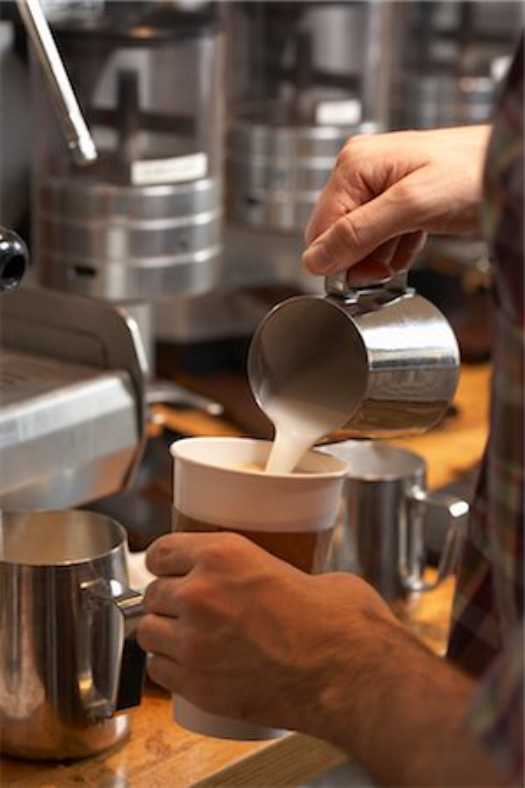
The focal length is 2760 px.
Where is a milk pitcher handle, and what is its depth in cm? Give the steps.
Location: (125, 652)
Endpoints: (112, 715), (118, 582)
Span in pixels = √((118 − 112)² + (715 − 582)²) = 133 px
Physical span ≈ 6.7 cm
Depth = focal length × physical span ÷ span in pixels = 2760 × 6.7 ÷ 133 = 139.0 cm
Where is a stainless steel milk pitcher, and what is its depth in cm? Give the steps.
Location: (357, 359)
Endpoints: (251, 349), (457, 368)
Span in pixels = √((457 − 251)² + (368 − 349)²) = 207 px
Physical span ≈ 10.6 cm
Depth = focal length × physical span ÷ span in pixels = 2760 × 10.6 ÷ 207 = 141.3 cm
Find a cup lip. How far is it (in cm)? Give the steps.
Location: (258, 442)
Endpoints: (170, 447), (347, 470)
Span in pixels = √((347 − 170)² + (470 − 447)²) = 178 px
Physical span ≈ 8.7 cm
Depth = focal length × physical span ÷ span in pixels = 2760 × 8.7 ÷ 178 = 134.9 cm
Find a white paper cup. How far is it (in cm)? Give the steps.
Location: (252, 515)
Endpoints: (224, 736), (263, 442)
Span in pixels = √((263 − 224)² + (736 − 442)²) = 297 px
Physical span ≈ 14.2 cm
Depth = focal length × physical span ÷ span in pixels = 2760 × 14.2 ÷ 297 = 132.0 cm
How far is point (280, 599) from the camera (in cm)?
123.7
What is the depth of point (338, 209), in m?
1.433
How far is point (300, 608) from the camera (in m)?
1.238
